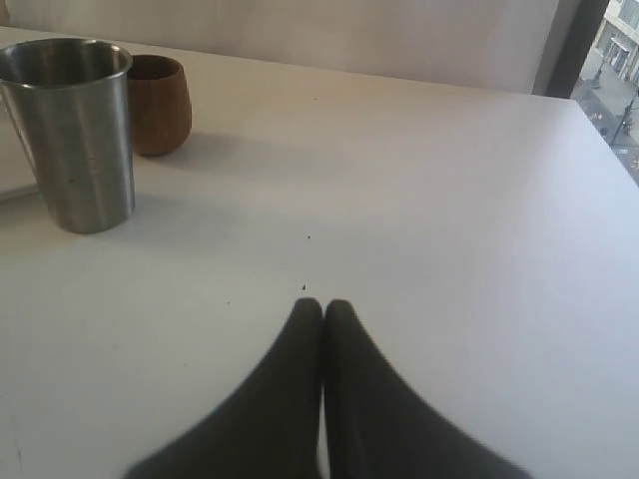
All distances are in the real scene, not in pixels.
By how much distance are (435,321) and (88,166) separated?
0.25 m

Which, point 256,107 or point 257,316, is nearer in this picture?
point 257,316

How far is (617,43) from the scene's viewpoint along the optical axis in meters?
2.62

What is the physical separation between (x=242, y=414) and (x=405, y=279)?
0.958 feet

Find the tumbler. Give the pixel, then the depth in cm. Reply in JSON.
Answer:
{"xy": [72, 130], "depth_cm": 30.6}

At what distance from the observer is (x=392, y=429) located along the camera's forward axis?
0.07m

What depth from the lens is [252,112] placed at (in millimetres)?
559

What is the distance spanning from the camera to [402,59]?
0.68 m

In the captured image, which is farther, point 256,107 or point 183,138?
point 256,107

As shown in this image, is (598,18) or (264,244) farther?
(598,18)

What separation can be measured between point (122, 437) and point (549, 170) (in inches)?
17.98

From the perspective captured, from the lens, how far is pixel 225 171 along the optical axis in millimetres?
450

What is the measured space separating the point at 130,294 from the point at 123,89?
0.13 metres

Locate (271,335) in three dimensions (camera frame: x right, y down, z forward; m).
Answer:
(-0.029, 0.071, 0.300)

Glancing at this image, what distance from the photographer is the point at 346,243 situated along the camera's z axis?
380 millimetres

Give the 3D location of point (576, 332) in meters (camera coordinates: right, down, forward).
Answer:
(0.170, 0.075, 0.326)

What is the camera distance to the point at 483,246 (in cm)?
39.3

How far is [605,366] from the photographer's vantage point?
12.01 inches
